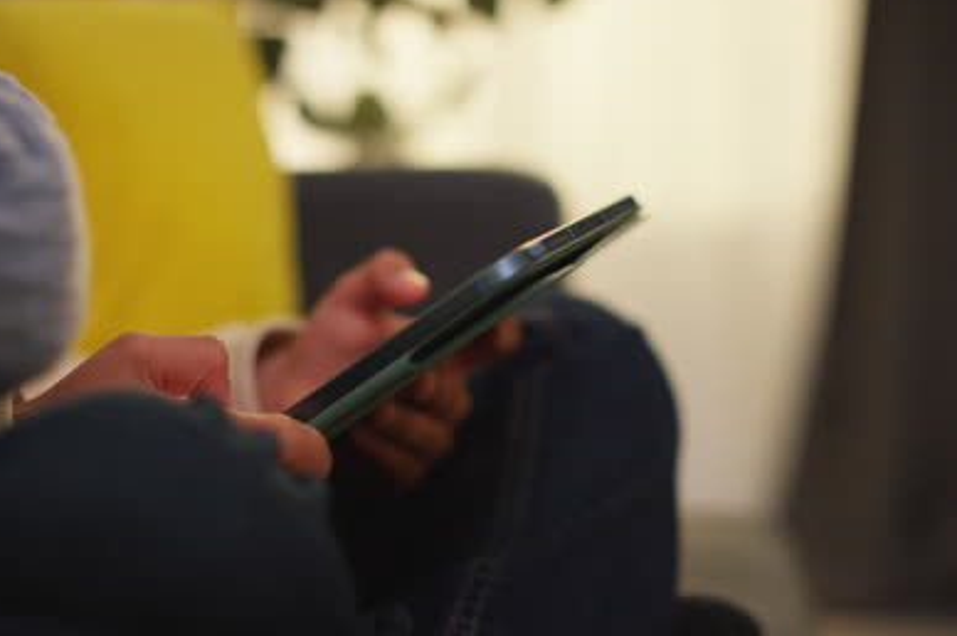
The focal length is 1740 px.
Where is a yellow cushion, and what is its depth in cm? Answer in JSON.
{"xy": [156, 154], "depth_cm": 138.4}
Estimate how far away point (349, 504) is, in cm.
121.1
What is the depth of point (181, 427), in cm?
82.0
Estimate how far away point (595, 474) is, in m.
1.12
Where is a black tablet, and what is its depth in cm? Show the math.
Location: (460, 319)
Edges: (302, 420), (635, 200)
Size in the image = √((635 − 302)² + (420 − 200)²) = 399 px
True size ≈ 22.5 cm
Depth = focal length × true size / size in the image = 1740 × 22.5 / 399 = 98.1 cm
